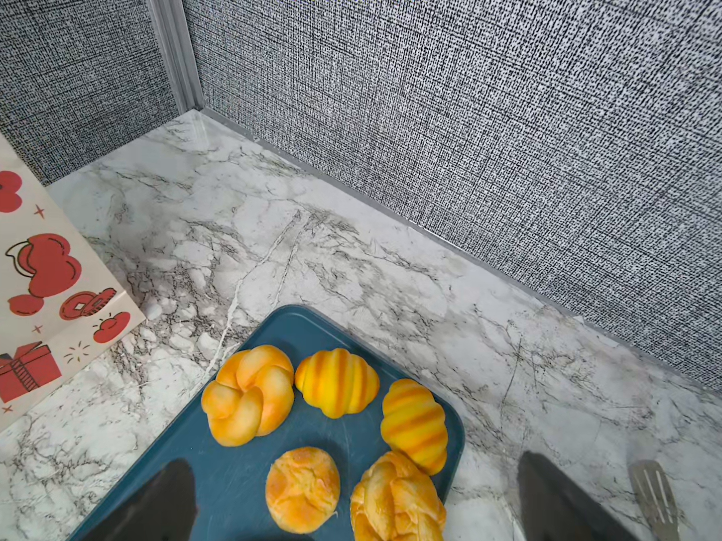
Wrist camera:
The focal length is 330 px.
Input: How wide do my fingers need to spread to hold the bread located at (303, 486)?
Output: 6.7 centimeters
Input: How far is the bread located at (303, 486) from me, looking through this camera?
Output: 30.0 centimeters
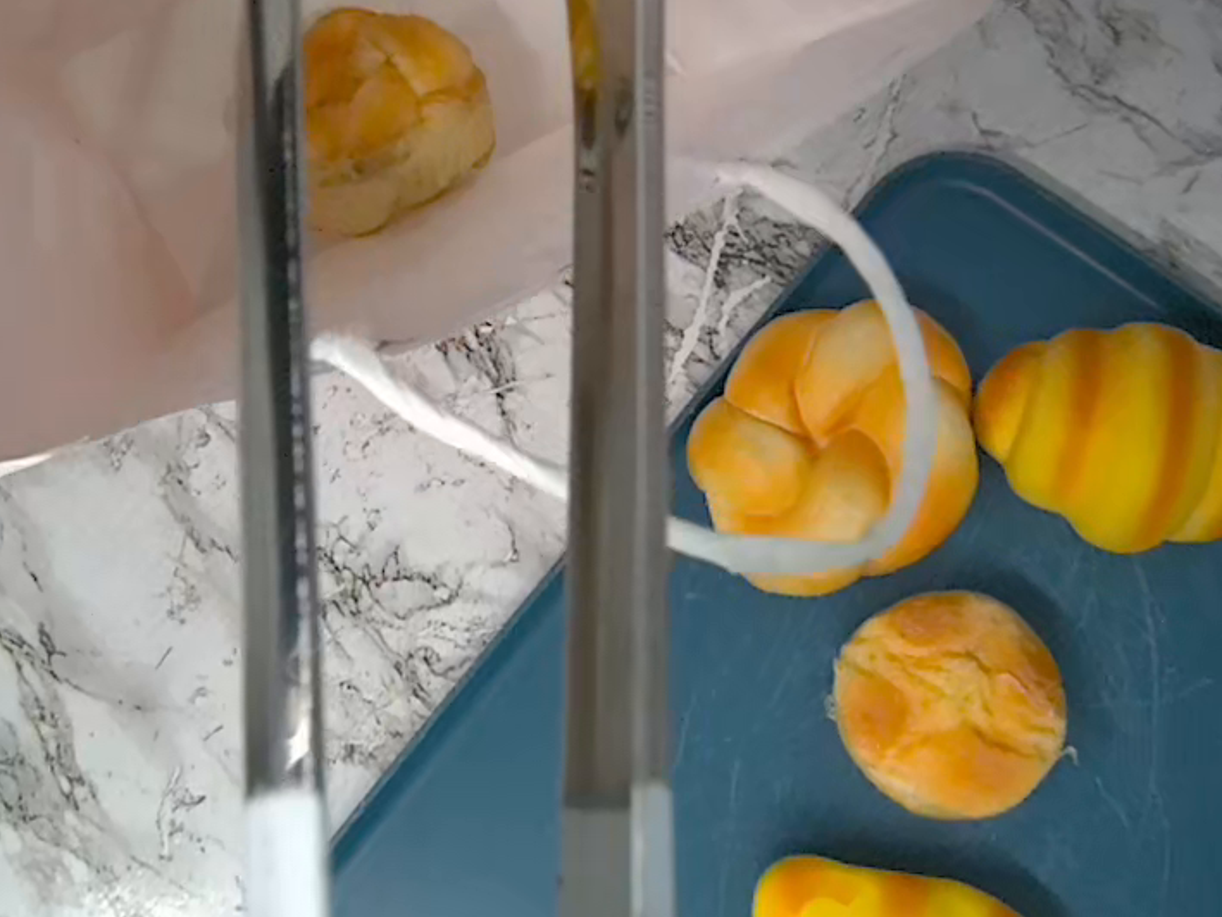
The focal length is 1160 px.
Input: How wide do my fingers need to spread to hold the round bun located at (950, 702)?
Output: 6.6 centimeters
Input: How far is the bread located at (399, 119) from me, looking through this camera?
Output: 35.9 centimeters
